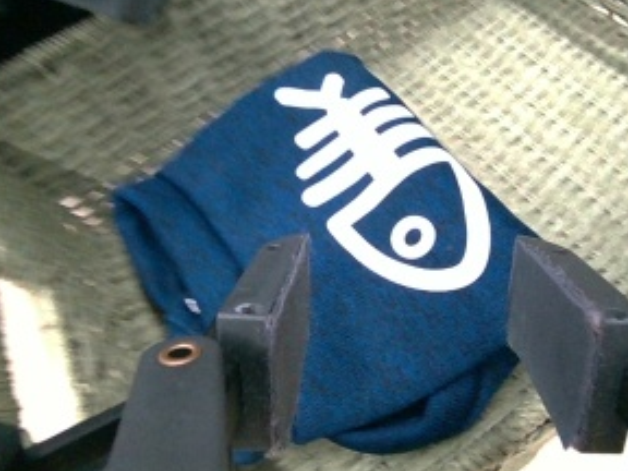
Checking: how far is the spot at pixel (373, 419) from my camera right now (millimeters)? 198
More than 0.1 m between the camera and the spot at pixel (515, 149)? yes
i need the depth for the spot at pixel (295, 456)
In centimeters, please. 22.0
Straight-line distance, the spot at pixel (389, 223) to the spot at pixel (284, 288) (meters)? 0.148
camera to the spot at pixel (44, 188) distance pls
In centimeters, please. 28.7
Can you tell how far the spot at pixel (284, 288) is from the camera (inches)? 3.2
